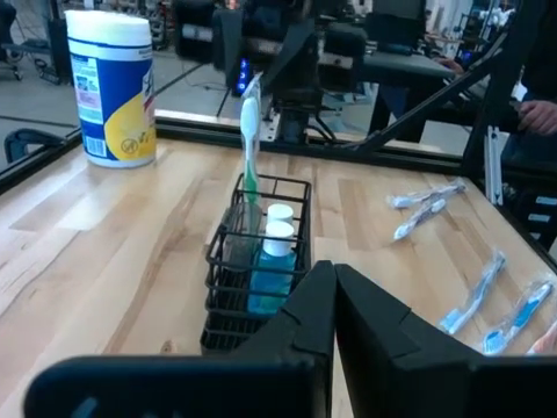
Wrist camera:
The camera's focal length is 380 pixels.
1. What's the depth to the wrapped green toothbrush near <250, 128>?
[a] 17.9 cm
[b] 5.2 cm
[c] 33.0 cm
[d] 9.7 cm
[c] 33.0 cm
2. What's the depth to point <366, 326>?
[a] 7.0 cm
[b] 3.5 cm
[a] 7.0 cm
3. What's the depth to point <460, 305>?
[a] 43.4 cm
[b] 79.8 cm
[a] 43.4 cm
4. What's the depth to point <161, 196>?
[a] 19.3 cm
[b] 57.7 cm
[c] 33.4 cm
[b] 57.7 cm
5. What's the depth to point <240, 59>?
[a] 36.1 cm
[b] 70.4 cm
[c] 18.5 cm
[a] 36.1 cm
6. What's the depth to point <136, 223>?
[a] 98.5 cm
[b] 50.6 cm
[b] 50.6 cm
